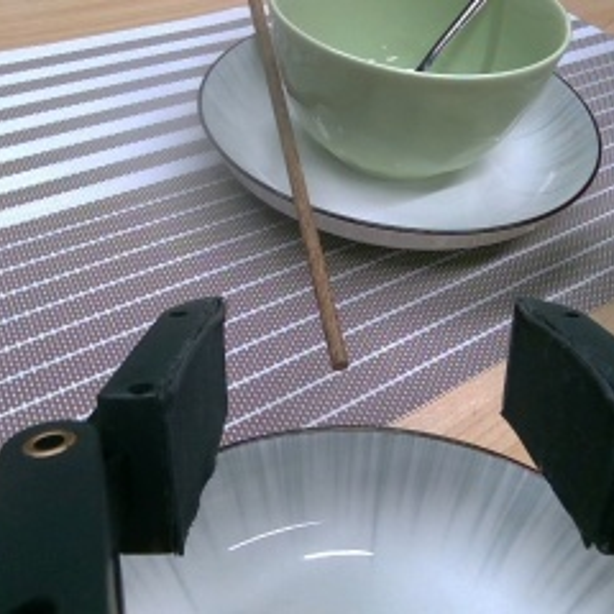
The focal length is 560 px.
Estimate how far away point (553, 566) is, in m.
0.134
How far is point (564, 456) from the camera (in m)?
0.083
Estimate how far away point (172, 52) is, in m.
0.329
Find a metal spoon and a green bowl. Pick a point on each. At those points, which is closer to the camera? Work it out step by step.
Metal spoon: pixel (459, 24), depth ≈ 25.2 cm
Green bowl: pixel (408, 121), depth ≈ 20.2 cm
Depths: 20.2 < 25.2
Answer: green bowl
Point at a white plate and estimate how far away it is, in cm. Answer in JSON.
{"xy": [472, 208], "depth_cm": 24.4}
